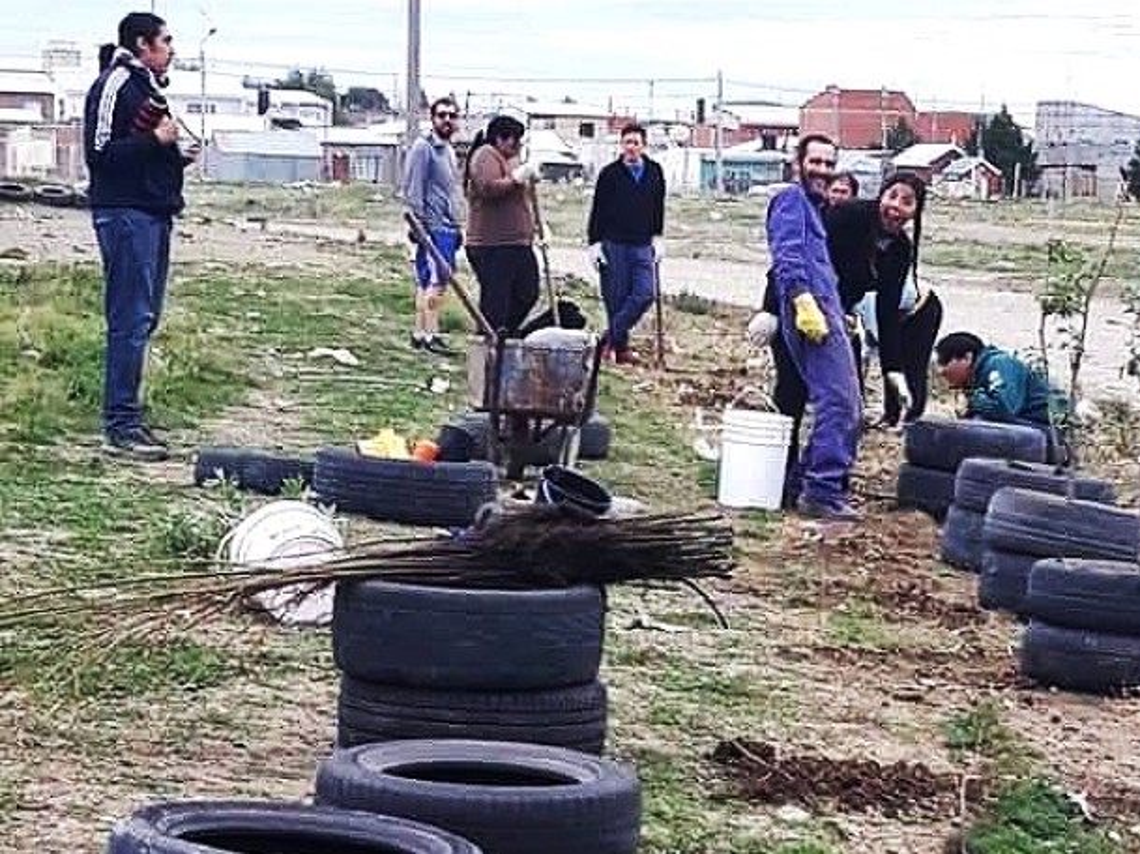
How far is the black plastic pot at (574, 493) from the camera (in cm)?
850.4
